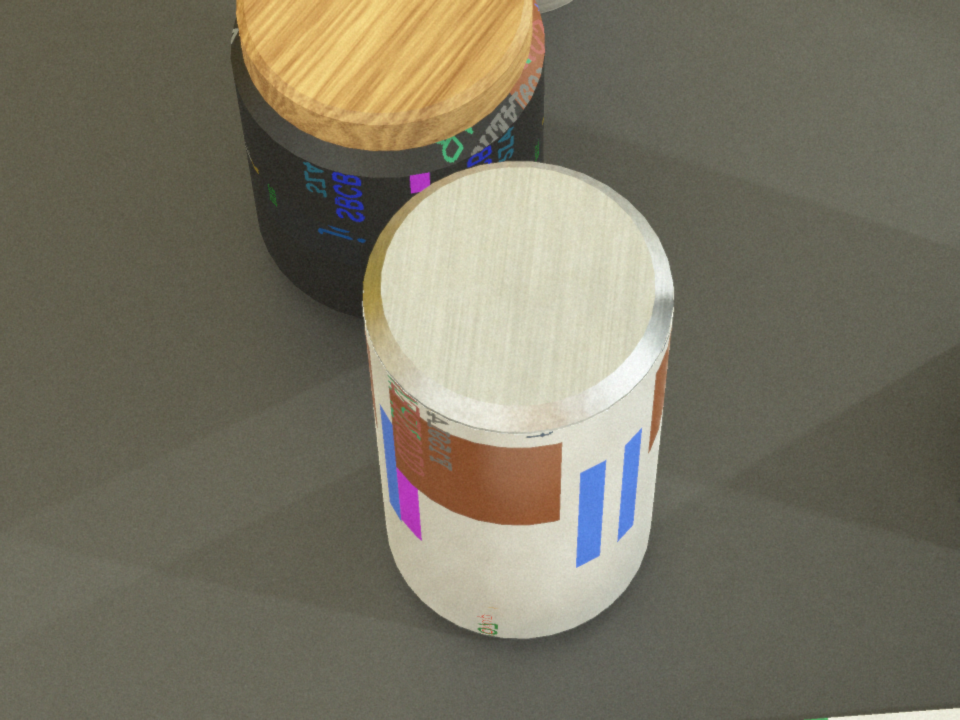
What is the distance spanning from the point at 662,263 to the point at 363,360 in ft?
0.475

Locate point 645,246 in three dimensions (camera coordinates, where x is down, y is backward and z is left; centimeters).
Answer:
(-2.4, -56.2, -3.5)

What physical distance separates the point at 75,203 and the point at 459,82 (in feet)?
0.477

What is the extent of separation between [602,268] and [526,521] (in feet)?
0.206

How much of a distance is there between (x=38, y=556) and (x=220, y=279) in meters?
0.090

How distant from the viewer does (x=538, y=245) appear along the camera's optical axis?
563mm

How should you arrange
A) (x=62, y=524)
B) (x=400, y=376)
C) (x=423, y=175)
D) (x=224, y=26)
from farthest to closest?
(x=224, y=26) → (x=62, y=524) → (x=423, y=175) → (x=400, y=376)

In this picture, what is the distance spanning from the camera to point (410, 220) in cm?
56.6

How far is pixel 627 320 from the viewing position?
1.817 feet

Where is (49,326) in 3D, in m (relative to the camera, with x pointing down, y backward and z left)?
(-0.009, -0.695, 0.113)

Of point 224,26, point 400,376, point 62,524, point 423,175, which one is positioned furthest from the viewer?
point 224,26

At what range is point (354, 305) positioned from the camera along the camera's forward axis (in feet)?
2.239

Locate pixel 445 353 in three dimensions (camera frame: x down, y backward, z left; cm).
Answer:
(-0.1, -55.1, 0.7)

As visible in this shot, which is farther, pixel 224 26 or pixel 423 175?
pixel 224 26

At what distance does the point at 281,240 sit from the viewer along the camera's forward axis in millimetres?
677

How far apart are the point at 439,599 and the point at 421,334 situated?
4.25 inches

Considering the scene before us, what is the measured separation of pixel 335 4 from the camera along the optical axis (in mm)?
624

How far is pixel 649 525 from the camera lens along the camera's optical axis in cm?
64.8

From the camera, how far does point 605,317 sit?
554mm

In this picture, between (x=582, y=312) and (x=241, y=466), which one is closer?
(x=582, y=312)

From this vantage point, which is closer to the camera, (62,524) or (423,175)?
(423,175)

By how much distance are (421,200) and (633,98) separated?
0.170 metres

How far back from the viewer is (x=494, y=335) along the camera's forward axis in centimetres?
55.3
